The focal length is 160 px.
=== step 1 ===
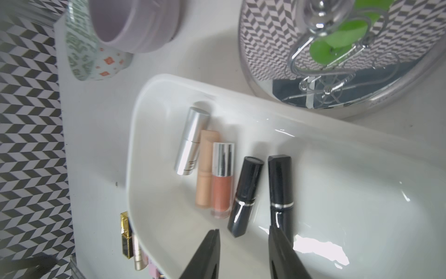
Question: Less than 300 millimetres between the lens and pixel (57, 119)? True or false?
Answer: False.

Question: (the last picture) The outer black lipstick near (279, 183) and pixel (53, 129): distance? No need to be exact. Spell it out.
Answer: Seven hundred three millimetres.

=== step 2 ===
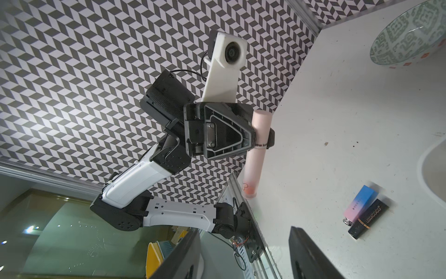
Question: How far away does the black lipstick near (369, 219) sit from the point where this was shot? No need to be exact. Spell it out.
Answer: Two hundred seventy-one millimetres.

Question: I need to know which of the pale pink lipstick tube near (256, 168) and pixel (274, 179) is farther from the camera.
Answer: Pixel (274, 179).

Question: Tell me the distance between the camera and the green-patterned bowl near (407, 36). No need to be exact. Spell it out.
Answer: Three hundred thirty millimetres.

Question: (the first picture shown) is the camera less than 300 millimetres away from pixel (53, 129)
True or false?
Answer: False.

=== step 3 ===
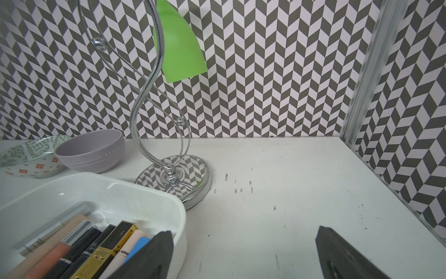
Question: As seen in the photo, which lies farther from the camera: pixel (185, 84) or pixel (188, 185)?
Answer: Pixel (185, 84).

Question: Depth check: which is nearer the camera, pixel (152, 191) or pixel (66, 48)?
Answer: Pixel (152, 191).

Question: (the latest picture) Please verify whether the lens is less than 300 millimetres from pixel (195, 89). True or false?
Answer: False.

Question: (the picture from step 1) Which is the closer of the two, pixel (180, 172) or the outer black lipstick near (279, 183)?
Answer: The outer black lipstick near (279, 183).

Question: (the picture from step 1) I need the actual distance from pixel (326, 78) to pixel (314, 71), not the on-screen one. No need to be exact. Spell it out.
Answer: Ten millimetres.

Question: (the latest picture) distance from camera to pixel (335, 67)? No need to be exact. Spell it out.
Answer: Four hundred nine millimetres.

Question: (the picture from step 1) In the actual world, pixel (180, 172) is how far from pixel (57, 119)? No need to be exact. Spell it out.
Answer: Five hundred ninety millimetres.

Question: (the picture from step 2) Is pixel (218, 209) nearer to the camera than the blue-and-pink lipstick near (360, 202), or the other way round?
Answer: The blue-and-pink lipstick near (360, 202).

